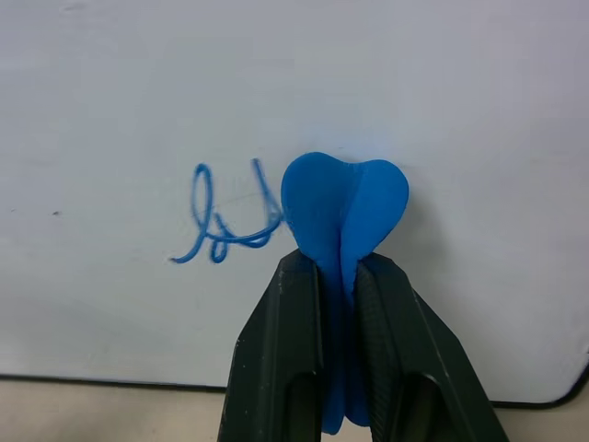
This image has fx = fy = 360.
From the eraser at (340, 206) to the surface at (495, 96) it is 45 millimeters.
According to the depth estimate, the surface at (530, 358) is 134 millimeters from the camera.
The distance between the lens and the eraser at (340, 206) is 90 millimeters.
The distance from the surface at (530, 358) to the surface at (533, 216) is 65 millimeters.
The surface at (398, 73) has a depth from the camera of 85 millimeters.
